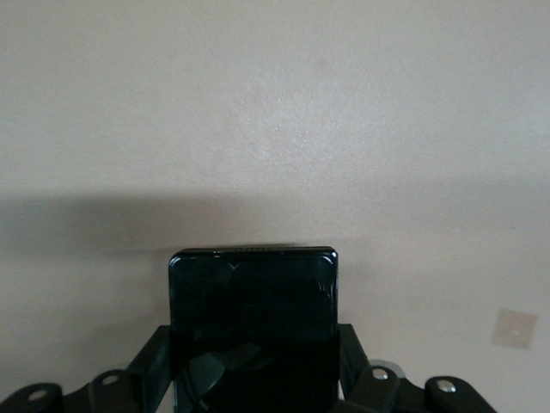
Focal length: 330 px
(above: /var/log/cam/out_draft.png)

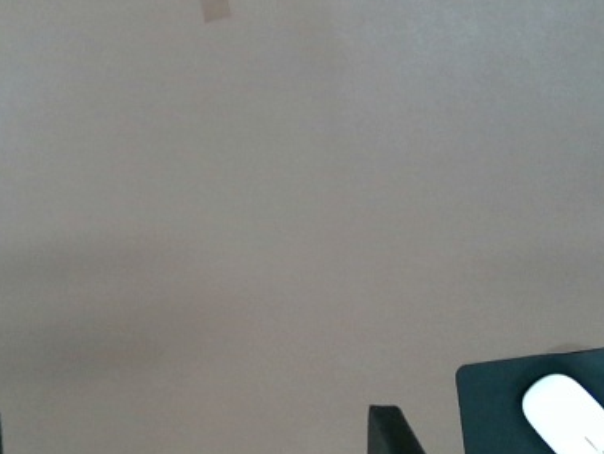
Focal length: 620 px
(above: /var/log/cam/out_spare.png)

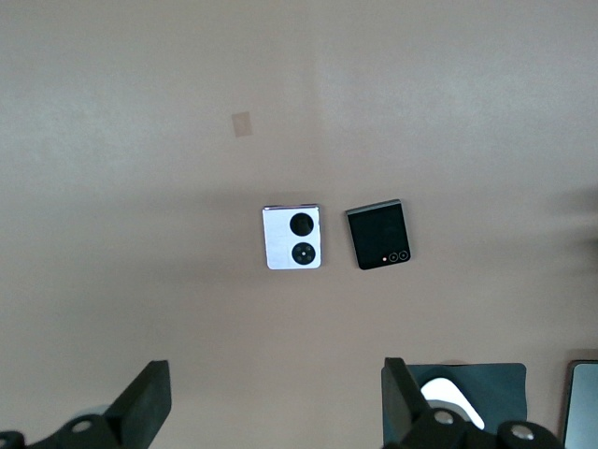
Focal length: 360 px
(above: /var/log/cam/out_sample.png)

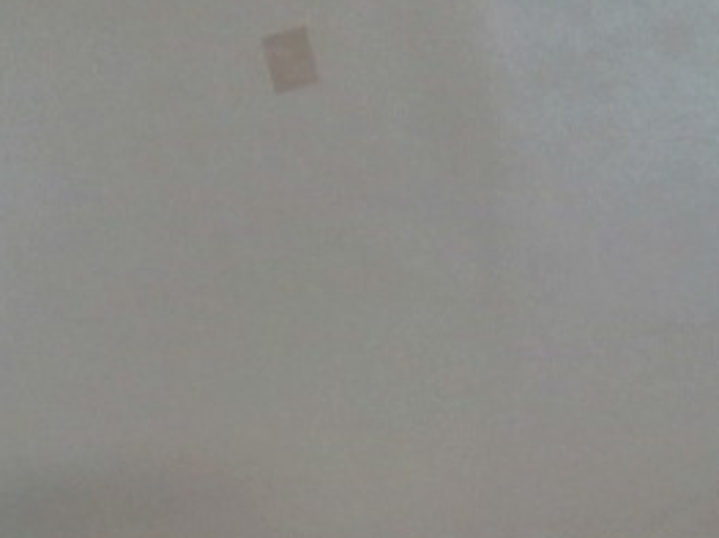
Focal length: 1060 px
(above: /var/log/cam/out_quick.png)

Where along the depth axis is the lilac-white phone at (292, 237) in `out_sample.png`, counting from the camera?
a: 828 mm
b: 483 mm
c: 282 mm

b

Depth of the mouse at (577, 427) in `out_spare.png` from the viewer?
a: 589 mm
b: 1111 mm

a

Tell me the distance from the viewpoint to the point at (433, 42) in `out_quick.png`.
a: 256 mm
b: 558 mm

b

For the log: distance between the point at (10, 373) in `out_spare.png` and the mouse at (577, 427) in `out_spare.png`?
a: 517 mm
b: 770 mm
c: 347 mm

a

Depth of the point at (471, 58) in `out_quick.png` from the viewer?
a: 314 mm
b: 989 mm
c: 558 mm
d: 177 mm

c

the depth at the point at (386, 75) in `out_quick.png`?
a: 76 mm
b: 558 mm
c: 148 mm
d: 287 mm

b

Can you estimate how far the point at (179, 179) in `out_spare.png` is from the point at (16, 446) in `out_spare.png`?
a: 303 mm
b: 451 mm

a

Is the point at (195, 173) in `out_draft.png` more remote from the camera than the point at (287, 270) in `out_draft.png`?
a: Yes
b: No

a

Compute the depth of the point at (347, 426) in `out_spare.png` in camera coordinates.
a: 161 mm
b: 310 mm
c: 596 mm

c

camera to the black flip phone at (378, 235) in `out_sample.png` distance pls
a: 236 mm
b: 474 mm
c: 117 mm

b

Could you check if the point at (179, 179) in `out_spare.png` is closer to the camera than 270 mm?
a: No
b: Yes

a

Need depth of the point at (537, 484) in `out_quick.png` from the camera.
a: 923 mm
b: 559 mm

b

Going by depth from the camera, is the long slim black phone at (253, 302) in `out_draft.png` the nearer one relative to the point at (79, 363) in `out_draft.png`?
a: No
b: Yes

b

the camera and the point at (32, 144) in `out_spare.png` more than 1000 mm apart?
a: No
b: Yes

a

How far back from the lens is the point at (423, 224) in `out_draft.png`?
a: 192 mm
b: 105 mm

a

